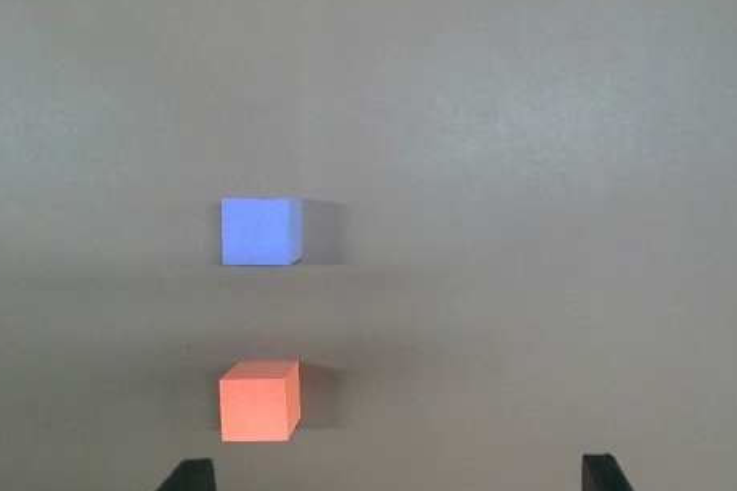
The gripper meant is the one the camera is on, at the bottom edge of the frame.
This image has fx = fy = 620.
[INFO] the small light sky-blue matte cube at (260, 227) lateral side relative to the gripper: left
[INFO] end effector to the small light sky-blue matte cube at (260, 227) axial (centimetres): 39.9
